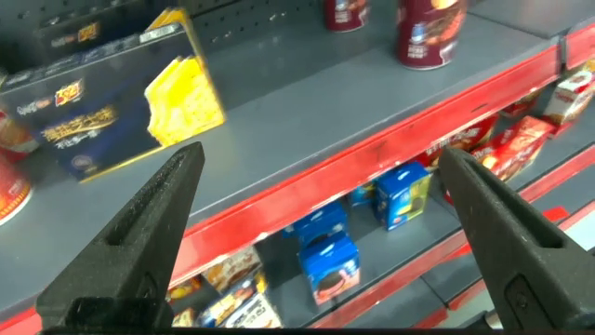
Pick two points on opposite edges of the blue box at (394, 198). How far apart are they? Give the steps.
Actual size ≈ 13.3 cm
Edge pixels: (373, 210), (429, 179)
Size in the image = √((429 − 373)² + (210 − 179)²) = 64 px
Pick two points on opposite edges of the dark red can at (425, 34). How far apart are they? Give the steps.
Actual size ≈ 6.1 cm
Edge pixels: (398, 34), (456, 34)
Size in the image = 456 − 398 = 58 px
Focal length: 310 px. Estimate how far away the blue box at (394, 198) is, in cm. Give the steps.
Distance from the camera = focal length × actual size / size in the image = 310 × 13.3 / 64 = 64.4 cm
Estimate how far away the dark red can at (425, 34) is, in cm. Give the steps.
Distance from the camera = focal length × actual size / size in the image = 310 × 6.1 / 58 = 32.6 cm
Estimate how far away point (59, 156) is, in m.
0.278
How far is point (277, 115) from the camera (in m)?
0.334
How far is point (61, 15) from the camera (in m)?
0.354
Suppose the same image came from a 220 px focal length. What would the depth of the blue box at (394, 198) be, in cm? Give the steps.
Distance from the camera = focal length × actual size / size in the image = 220 × 13.3 / 64 = 45.7 cm
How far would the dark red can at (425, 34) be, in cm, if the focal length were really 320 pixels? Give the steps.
Distance from the camera = focal length × actual size / size in the image = 320 × 6.1 / 58 = 33.7 cm
